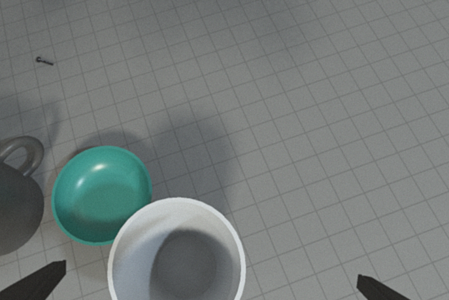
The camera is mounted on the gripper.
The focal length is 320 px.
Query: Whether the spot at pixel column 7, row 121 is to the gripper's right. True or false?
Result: false
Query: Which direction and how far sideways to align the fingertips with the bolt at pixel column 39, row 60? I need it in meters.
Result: left by 0.199 meters
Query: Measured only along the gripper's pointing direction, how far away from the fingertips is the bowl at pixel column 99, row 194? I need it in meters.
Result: approximately 0.217 meters
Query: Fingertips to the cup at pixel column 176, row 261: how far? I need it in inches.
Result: approximately 8.0 inches
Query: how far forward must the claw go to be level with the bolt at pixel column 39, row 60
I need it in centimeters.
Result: approximately 29.6 centimeters
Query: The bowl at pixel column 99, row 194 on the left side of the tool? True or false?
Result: true
